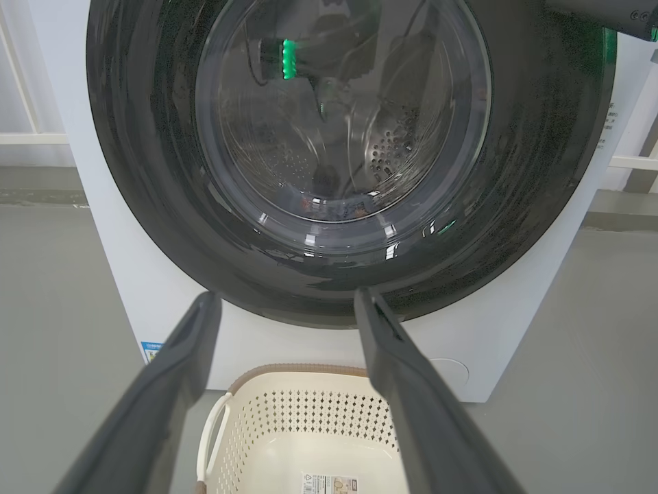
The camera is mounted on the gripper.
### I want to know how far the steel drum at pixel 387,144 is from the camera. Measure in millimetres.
Around 373 mm.

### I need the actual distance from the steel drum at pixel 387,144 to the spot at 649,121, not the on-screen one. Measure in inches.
It's about 53.0 in.

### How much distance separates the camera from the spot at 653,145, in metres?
Around 1.217 m.

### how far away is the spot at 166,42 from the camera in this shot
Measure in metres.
Around 0.279 m.

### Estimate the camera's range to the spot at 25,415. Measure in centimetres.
49.7 cm or so.

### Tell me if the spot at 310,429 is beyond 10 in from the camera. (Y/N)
Y

